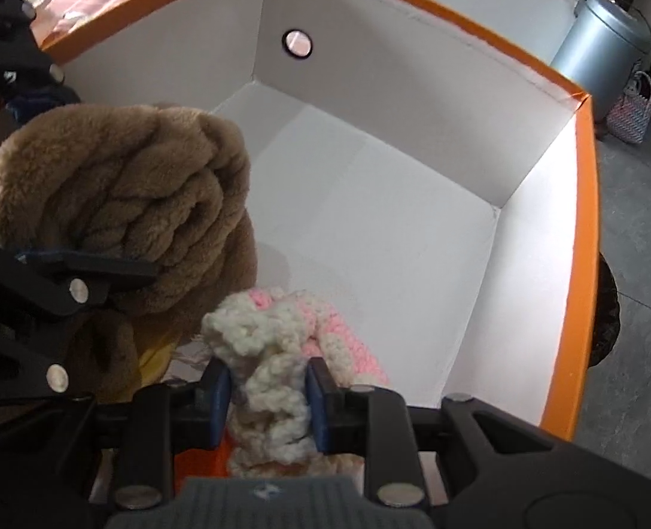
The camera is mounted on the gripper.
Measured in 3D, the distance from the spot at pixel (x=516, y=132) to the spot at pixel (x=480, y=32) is 66 mm.
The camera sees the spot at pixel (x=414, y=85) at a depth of 260 mm.
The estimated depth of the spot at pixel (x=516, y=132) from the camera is 251 mm.
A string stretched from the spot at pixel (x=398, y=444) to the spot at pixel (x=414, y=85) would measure 237 mm.
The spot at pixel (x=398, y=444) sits 76 mm from the camera.
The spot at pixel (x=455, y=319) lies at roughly 248 mm from the camera.
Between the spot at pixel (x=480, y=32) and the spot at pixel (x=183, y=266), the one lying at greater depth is the spot at pixel (x=480, y=32).
